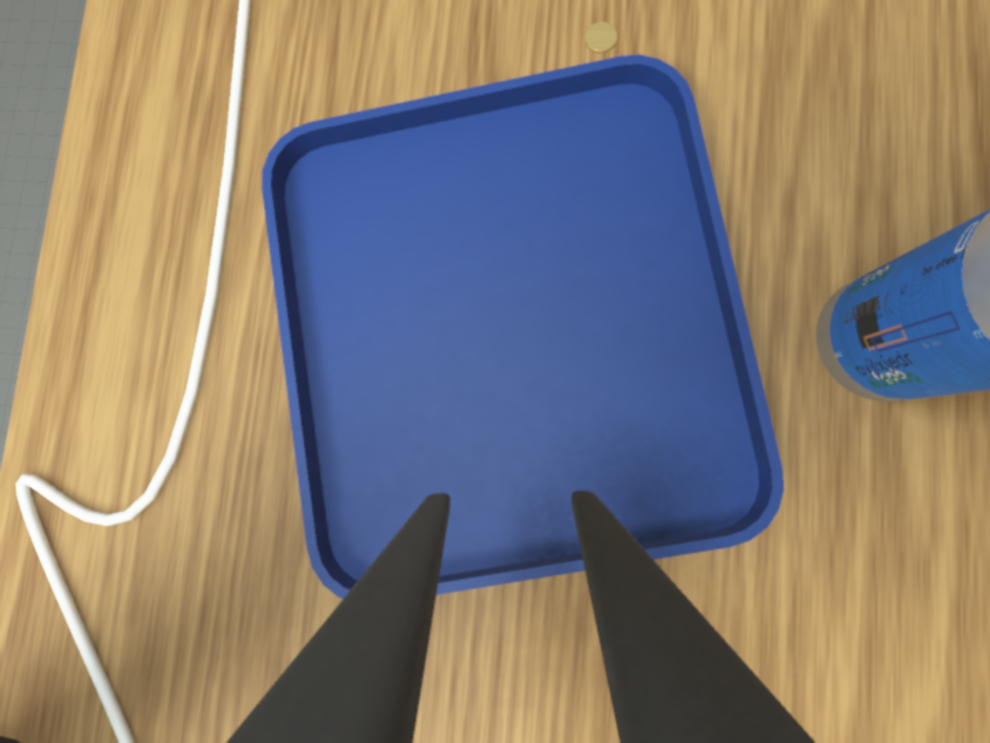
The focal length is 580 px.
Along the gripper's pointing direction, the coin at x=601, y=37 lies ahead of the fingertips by 25.6 centimetres.
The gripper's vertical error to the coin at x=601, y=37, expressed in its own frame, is 15.3 centimetres up.
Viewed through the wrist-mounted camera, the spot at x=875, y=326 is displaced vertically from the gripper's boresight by 1.2 centimetres up.
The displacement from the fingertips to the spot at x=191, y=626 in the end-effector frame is 16.8 centimetres left, 15.4 centimetres down and 13.9 centimetres forward.
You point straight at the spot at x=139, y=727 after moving 19.3 centimetres left and 20.2 centimetres down.
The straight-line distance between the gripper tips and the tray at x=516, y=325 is 19.1 centimetres.
